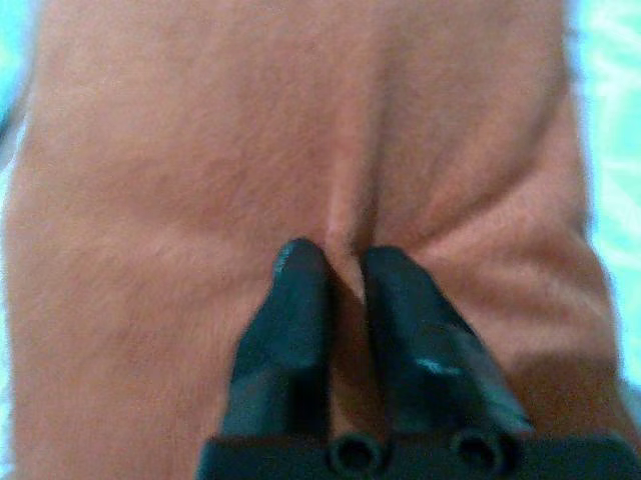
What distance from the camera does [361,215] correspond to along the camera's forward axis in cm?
9.8

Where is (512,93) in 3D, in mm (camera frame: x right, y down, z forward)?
(50, -38, 107)

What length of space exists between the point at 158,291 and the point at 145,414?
0.029 metres

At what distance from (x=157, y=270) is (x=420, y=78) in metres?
0.081

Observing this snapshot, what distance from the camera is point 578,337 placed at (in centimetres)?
9.5

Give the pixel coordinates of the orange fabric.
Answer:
(200, 149)

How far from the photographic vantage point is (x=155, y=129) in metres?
0.106

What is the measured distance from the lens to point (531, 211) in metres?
0.104

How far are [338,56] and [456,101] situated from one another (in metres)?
0.032

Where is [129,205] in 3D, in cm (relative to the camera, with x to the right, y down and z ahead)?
(-5.0, -0.8, 10.7)

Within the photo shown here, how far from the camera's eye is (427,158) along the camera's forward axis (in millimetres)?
103

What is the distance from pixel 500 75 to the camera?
0.107 m

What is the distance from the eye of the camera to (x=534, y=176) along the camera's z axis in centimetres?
10.6

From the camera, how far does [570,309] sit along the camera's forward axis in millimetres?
98

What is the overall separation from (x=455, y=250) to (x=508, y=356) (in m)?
0.027
